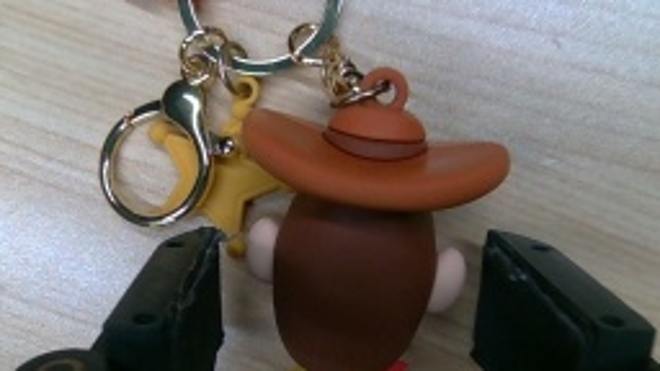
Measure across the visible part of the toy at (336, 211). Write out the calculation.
Real size ≈ 3.6 cm
Edges: (250, 149), (455, 296)
Size in pixels = √((455 − 250)² + (296 − 149)²) = 252 px
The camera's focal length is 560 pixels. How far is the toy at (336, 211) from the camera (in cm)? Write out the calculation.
Distance = focal length × real size / size in pixels = 560 × 3.6 / 252 = 8.0 cm
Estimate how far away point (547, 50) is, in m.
0.102
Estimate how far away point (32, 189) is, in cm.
11.1
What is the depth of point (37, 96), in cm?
10.9
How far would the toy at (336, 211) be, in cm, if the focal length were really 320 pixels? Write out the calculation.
Distance = focal length × real size / size in pixels = 320 × 3.6 / 252 = 4.6 cm
